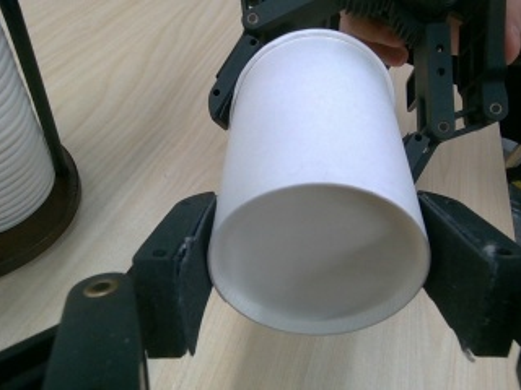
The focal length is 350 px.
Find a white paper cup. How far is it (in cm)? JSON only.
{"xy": [318, 259], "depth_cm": 8.4}
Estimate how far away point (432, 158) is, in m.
0.344
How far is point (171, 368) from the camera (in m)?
0.180
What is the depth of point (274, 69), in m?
0.109
